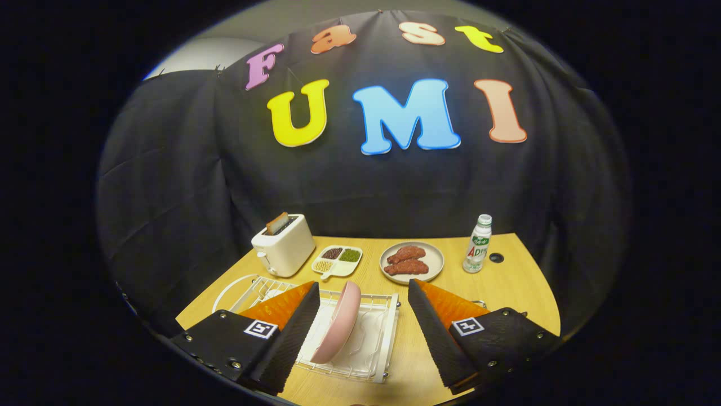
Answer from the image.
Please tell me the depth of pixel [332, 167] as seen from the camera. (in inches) 26.2 in
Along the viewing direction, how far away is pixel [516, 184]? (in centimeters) 52.3 cm
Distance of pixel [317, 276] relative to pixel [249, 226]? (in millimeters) 622 mm
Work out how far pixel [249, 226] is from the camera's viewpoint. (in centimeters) 88.8 cm
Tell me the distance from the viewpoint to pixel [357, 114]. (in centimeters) 56.6 cm
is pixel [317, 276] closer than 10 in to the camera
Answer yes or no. no
